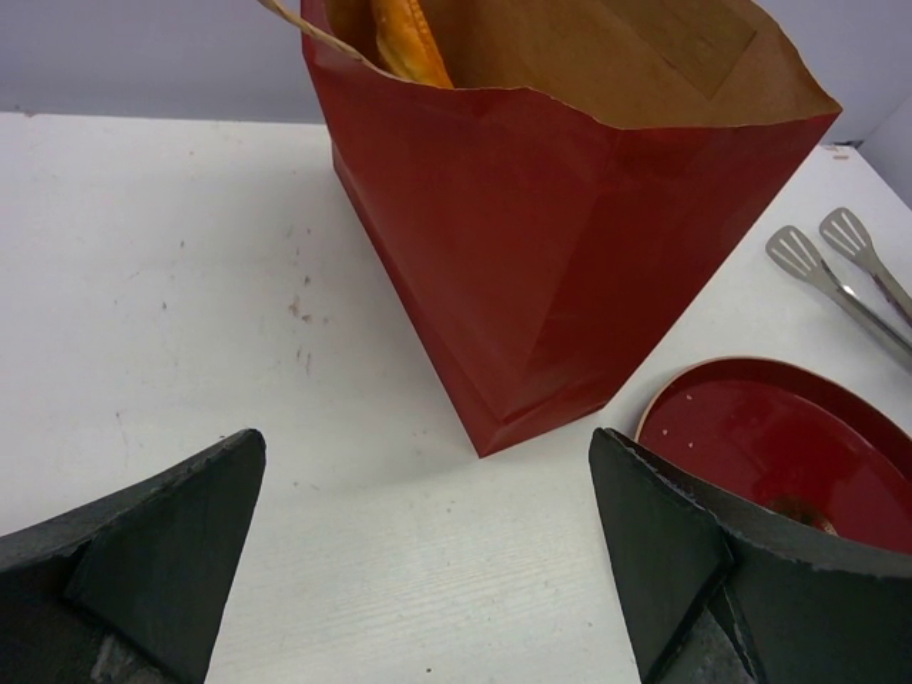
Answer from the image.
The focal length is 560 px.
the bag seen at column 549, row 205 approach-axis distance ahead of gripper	118 mm
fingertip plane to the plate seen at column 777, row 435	173 mm
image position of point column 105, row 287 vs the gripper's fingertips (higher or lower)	higher
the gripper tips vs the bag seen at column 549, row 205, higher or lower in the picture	lower
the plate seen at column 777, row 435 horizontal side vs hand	right
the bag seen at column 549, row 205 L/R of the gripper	right
